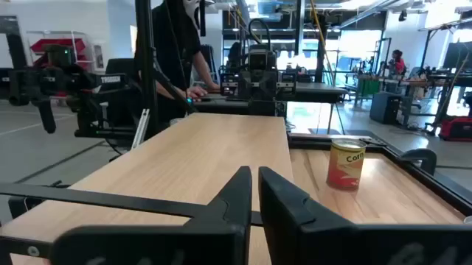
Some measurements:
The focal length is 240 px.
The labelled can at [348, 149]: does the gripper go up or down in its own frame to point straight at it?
down

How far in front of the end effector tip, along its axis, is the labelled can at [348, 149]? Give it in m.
0.340

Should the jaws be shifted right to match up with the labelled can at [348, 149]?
Yes.

